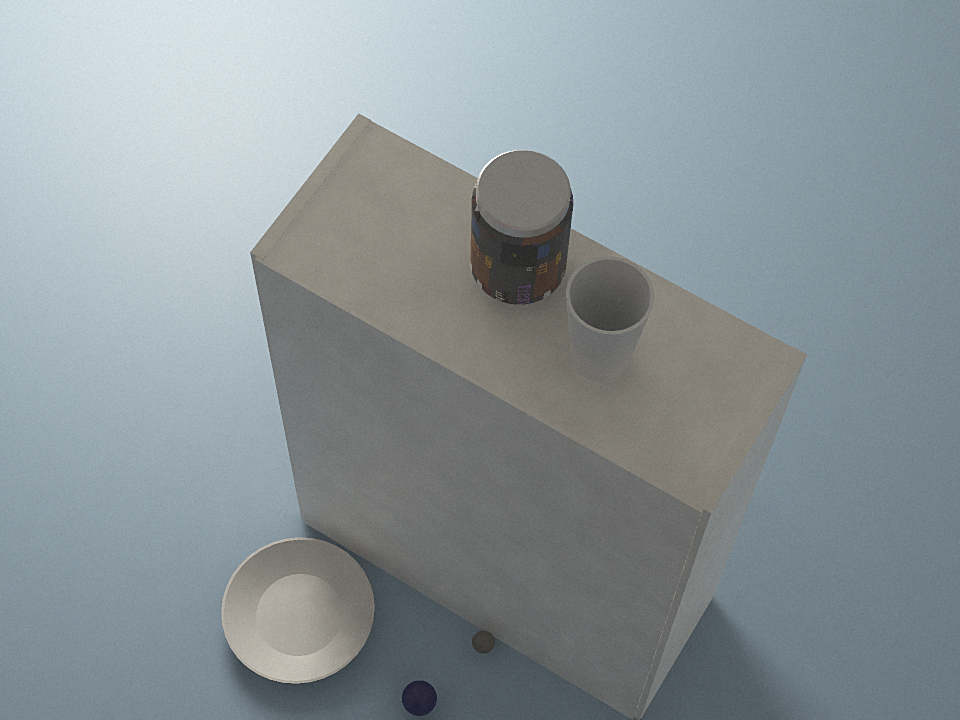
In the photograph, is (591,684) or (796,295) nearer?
(591,684)

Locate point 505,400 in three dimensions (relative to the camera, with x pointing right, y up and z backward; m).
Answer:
(0.022, -0.034, -1.582)

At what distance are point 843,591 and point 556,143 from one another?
0.70 metres

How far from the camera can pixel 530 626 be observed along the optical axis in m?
2.04

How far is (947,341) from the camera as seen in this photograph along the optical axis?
2.33 metres

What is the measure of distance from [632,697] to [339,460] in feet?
1.39

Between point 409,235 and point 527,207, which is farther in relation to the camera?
point 409,235

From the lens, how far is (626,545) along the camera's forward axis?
5.552 feet

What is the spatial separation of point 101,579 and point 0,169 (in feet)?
1.94

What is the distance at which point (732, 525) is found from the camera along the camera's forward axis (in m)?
1.85

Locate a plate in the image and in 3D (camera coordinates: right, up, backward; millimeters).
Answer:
(297, 610), at (-212, -291, -2159)

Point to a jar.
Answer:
[520, 226]

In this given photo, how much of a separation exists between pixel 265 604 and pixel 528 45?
857mm

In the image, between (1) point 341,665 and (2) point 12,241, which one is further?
(2) point 12,241

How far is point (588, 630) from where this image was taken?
1.95 m

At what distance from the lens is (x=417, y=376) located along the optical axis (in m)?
1.65

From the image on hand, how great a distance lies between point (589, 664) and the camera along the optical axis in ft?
6.68

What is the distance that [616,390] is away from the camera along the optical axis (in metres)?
1.59

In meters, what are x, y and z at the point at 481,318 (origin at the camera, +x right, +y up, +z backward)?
(0.001, 0.036, -1.617)
